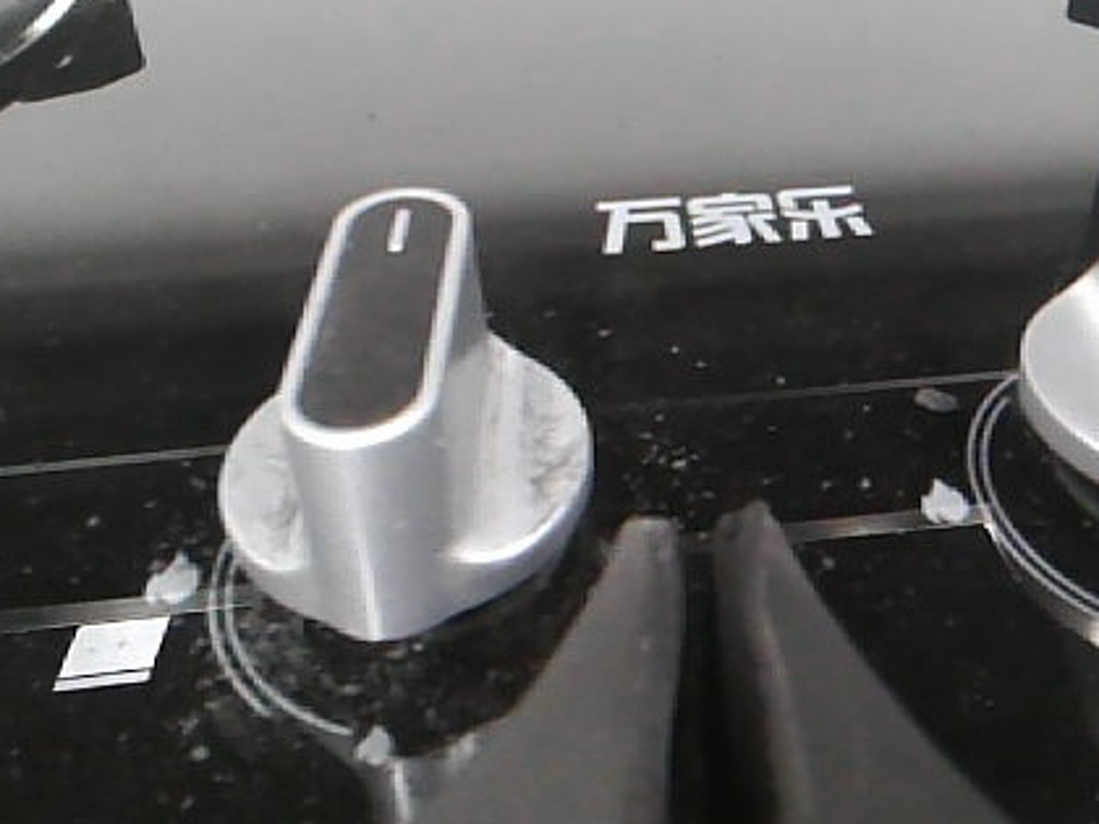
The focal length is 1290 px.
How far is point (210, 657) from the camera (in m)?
0.16
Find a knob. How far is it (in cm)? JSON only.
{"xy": [406, 480], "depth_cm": 12.9}
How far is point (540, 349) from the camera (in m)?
0.20
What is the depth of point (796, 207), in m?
0.24
